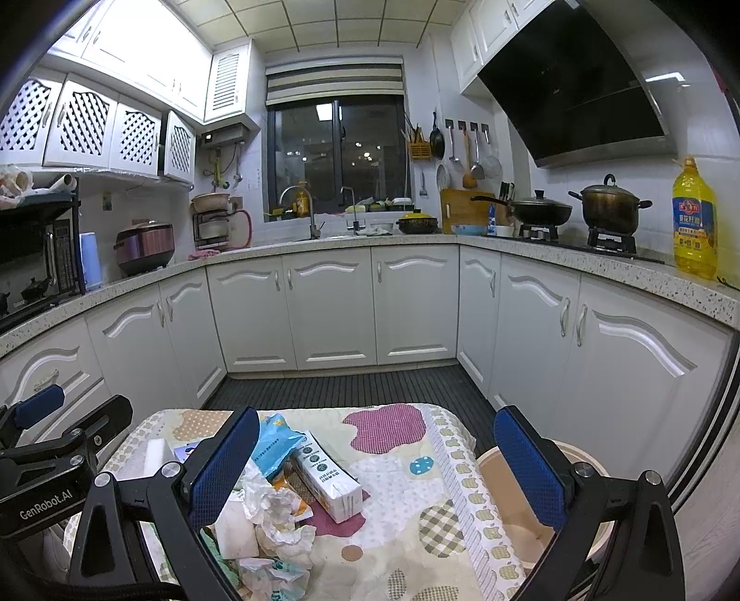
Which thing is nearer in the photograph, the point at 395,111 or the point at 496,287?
the point at 496,287

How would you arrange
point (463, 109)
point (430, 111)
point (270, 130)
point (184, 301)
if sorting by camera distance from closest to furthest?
point (184, 301), point (463, 109), point (430, 111), point (270, 130)

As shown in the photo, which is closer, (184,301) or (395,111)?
(184,301)

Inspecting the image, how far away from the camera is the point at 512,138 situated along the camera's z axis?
1308 millimetres

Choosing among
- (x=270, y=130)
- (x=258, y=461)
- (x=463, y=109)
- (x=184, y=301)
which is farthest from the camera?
(x=270, y=130)

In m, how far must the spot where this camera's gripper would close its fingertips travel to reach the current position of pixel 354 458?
0.269

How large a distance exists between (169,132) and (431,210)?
1.718m

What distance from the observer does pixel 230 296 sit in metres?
1.416

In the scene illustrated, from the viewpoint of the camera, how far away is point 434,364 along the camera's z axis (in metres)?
1.625

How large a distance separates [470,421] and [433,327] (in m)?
0.588

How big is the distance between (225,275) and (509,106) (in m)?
1.788

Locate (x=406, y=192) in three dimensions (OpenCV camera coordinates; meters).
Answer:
(0.252, -0.991, 1.901)

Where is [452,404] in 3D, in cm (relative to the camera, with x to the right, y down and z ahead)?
(37.6, 35.2, 127.0)

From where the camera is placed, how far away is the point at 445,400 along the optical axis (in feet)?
4.297

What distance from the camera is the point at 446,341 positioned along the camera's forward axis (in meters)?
1.582

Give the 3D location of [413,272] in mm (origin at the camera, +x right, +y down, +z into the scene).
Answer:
(212, -288, 1443)

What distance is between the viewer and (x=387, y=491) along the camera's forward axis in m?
0.300

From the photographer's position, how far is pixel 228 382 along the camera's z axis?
154.6 cm

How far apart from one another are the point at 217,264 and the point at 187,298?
281 millimetres

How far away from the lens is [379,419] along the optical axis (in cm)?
44.1

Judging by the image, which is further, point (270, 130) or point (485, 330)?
point (270, 130)

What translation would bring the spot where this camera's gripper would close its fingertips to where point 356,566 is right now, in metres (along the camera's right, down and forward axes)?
(-0.016, 0.193, 0.076)

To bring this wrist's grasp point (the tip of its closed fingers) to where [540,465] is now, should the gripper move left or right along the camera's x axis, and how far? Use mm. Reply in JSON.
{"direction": "right", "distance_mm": 52}

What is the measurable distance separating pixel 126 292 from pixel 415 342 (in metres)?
1.406

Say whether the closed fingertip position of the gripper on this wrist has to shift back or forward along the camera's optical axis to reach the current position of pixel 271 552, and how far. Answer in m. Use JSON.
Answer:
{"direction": "forward", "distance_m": 0.067}

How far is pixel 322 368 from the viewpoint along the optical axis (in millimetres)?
1594

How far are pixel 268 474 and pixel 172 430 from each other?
27.9cm
